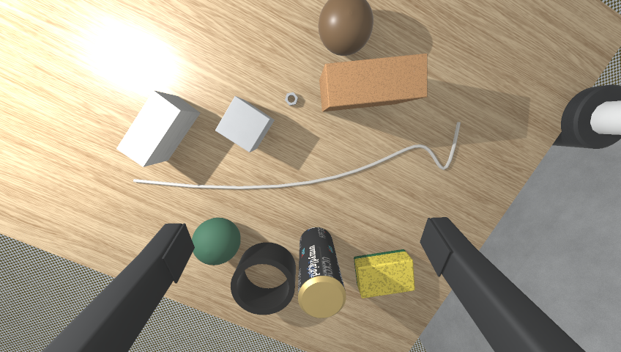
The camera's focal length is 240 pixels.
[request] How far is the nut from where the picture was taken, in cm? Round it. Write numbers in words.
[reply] Thirty-three centimetres
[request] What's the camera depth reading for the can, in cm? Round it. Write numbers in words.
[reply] Twenty-six centimetres
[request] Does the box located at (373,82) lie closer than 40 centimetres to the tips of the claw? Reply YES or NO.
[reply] YES
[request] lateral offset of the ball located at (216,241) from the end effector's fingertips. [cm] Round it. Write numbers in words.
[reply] Left: twelve centimetres
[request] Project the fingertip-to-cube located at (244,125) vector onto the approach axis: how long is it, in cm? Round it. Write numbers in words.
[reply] Twenty-one centimetres
